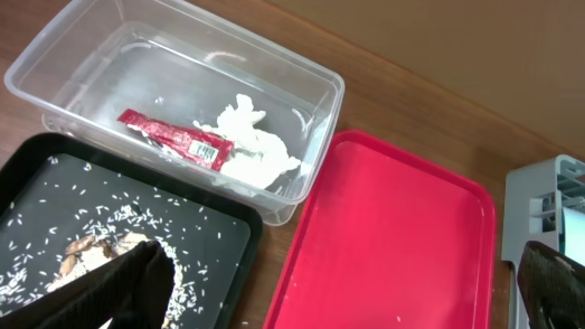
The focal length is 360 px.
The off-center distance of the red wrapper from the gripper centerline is 0.175 m to the left.
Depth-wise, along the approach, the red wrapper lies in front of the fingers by 0.319 m.
